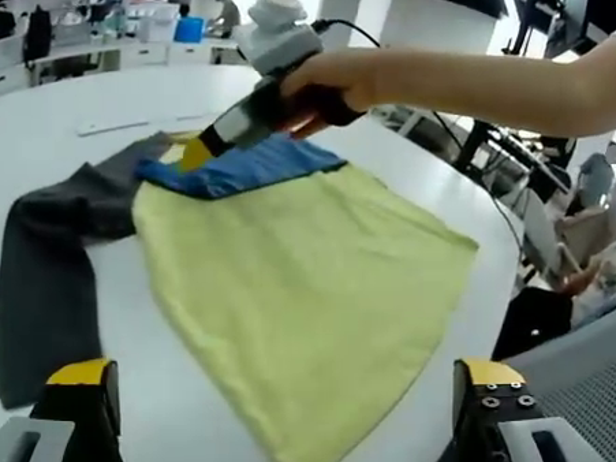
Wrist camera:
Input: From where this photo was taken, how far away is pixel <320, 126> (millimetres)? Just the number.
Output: 290
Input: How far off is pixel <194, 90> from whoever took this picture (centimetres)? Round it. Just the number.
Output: 63
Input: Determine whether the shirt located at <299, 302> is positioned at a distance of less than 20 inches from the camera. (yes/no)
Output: Yes
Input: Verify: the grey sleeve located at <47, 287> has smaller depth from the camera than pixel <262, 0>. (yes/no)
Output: Yes
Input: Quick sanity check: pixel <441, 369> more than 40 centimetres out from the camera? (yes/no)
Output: No
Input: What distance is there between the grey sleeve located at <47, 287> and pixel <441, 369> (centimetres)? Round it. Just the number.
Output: 32
